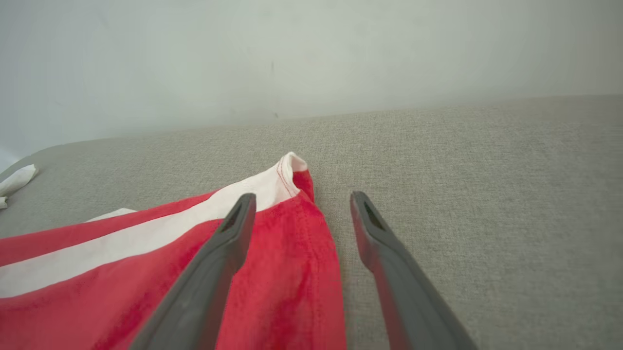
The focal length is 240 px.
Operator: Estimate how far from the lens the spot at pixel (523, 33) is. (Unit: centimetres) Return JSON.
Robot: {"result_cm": 29.5}
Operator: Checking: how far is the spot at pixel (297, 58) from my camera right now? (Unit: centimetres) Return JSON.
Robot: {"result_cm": 37.8}
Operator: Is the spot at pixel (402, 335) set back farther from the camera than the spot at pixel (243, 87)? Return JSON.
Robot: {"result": false}
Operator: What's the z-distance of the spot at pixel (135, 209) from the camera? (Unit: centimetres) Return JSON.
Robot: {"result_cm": 24.9}
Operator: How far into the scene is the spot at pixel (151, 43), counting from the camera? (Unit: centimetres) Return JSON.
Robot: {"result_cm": 40.1}
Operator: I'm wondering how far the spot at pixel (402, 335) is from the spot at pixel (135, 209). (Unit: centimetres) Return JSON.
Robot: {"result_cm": 28.3}
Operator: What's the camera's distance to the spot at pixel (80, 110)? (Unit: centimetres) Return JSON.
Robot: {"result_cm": 55.5}
